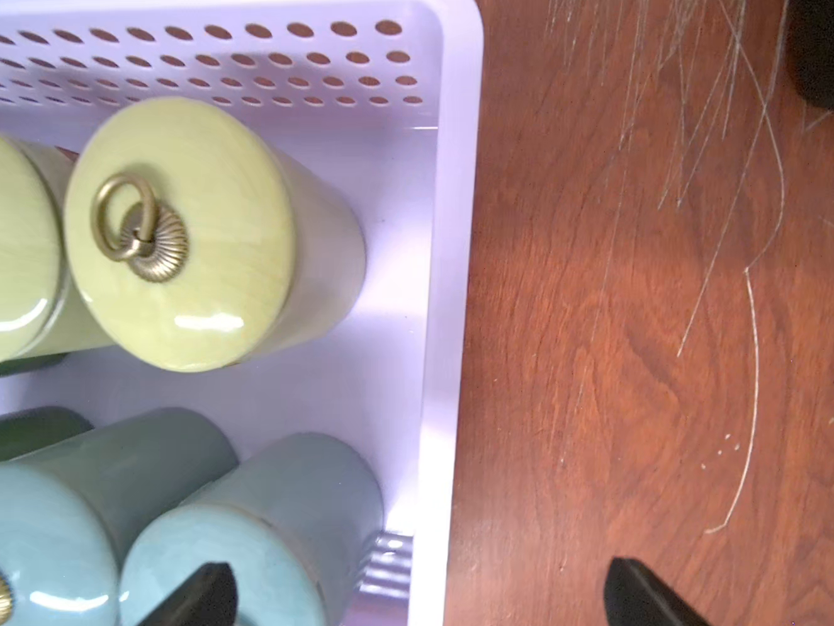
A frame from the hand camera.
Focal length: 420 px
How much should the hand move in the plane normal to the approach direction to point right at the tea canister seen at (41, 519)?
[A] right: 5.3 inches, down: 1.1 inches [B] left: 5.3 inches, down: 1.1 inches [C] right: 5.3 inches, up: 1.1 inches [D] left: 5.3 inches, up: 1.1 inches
B
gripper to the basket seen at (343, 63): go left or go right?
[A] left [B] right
A
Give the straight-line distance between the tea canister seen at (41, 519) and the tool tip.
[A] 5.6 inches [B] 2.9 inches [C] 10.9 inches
A
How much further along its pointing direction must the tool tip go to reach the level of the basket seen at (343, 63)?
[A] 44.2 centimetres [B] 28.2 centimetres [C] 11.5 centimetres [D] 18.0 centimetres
C
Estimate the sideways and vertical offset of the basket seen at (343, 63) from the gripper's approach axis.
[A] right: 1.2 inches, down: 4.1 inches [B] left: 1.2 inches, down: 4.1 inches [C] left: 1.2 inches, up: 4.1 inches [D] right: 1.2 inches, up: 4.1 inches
C
